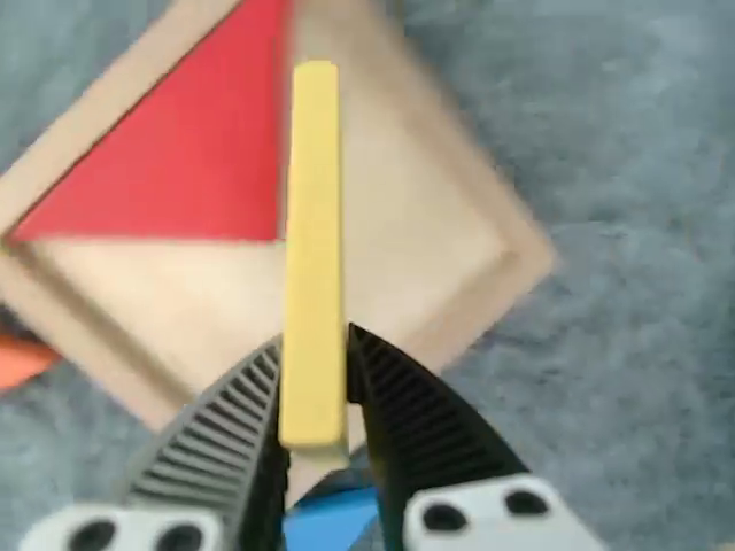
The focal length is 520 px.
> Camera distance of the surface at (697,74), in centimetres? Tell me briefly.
The depth is 16.0 centimeters.
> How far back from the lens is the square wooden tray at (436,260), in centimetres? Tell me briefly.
16.1 centimeters.
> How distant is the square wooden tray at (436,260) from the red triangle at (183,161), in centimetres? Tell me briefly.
About 7.9 centimeters apart.
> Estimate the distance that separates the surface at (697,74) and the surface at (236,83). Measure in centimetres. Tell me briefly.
About 13.9 centimeters, straight-line.
